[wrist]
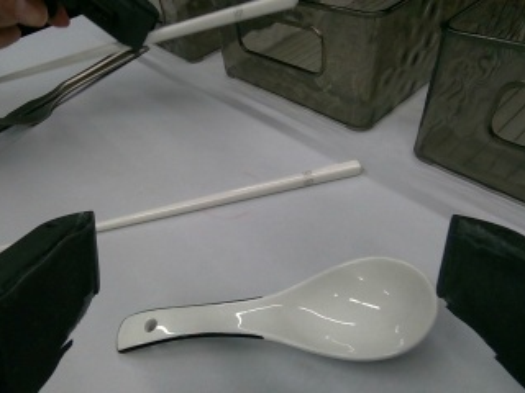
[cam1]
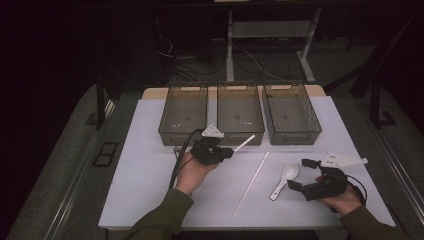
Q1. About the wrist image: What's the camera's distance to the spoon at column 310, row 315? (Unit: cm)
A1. 15.3 cm

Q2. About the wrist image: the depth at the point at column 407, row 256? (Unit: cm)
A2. 17.2 cm

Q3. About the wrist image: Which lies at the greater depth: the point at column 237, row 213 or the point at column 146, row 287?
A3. the point at column 237, row 213

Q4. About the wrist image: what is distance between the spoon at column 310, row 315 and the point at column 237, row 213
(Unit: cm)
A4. 7.4 cm

